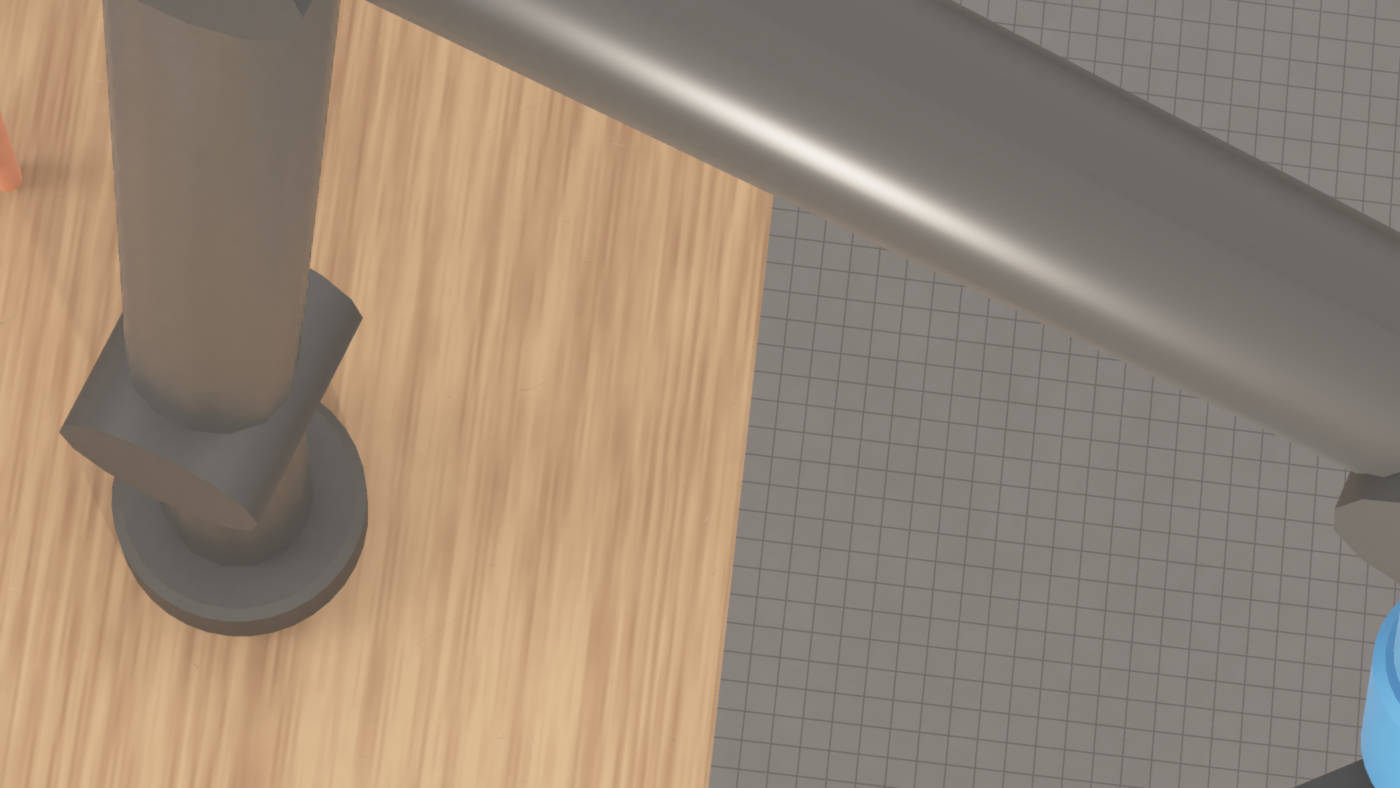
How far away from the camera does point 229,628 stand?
4.611 ft

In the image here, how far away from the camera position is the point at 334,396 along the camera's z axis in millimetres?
1450

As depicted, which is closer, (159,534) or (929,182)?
(929,182)

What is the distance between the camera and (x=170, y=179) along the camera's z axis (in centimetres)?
94.4

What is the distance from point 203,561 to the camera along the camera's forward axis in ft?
4.575

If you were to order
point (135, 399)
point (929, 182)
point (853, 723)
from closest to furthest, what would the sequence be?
1. point (929, 182)
2. point (135, 399)
3. point (853, 723)

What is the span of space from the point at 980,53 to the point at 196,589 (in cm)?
64.1

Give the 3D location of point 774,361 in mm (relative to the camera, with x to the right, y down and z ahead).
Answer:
(43, -19, 2213)

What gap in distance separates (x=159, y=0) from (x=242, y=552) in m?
0.614

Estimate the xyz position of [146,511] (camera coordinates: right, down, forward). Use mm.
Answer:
(-203, 43, 1398)

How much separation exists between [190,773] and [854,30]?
2.244ft

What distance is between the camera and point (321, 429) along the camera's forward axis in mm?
1410

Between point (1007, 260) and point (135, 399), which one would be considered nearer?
point (1007, 260)

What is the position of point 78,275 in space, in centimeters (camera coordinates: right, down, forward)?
(-23.7, -4.5, 145.6)

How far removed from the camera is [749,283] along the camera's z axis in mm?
1472

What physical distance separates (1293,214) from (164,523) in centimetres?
64.0

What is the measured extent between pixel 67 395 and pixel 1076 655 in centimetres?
87.6

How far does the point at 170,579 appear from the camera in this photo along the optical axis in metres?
1.392

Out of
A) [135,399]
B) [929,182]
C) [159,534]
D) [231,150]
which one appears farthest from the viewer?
[159,534]

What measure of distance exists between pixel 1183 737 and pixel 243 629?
88.8 cm

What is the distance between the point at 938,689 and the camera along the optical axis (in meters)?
2.168

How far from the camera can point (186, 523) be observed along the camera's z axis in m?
1.348

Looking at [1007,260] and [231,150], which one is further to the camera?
[231,150]
